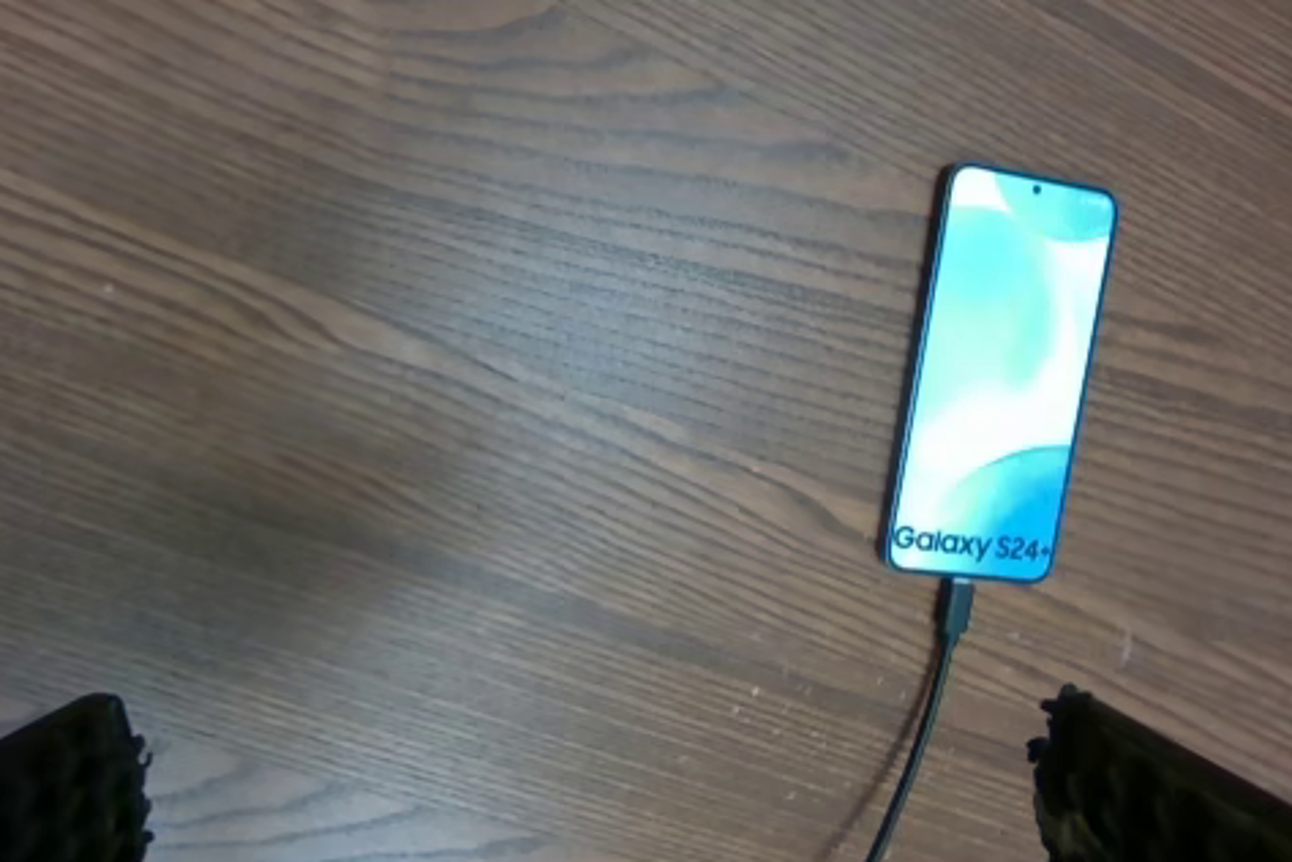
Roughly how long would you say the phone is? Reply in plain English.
Taking its longest dimension, the phone measures about 6.2 inches.
